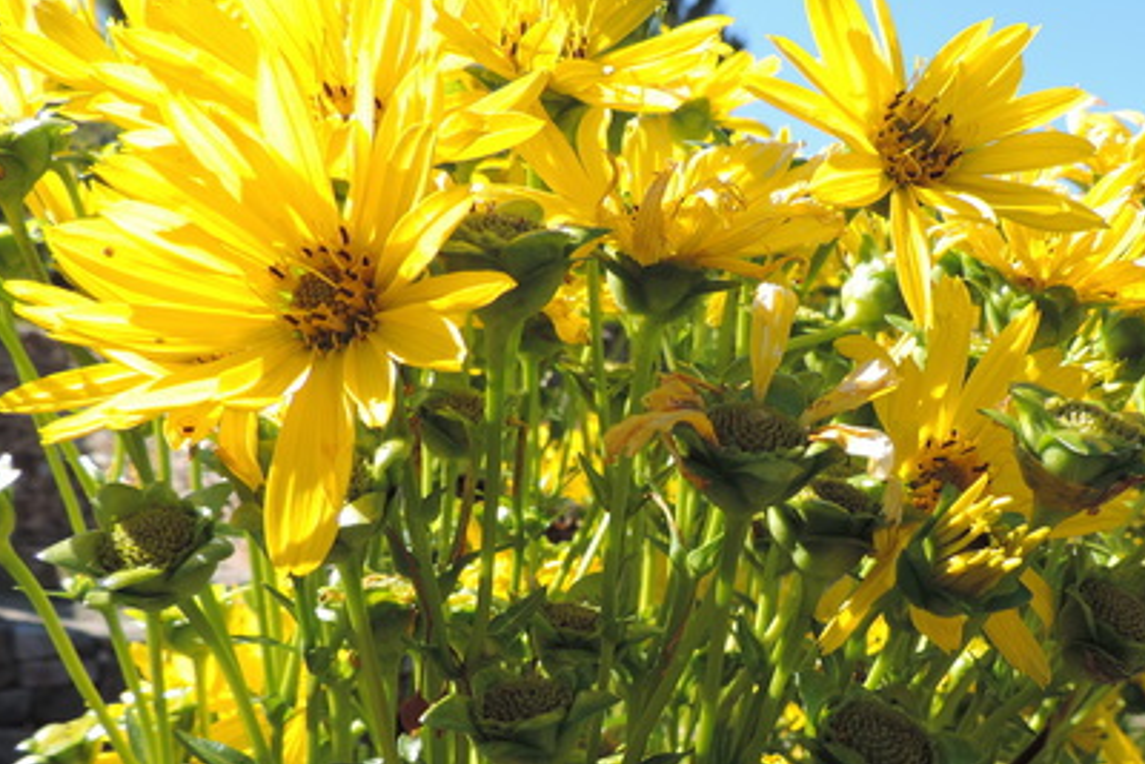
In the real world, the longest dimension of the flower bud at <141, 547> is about 34 millimeters.
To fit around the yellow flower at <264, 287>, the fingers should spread 76 millimeters.
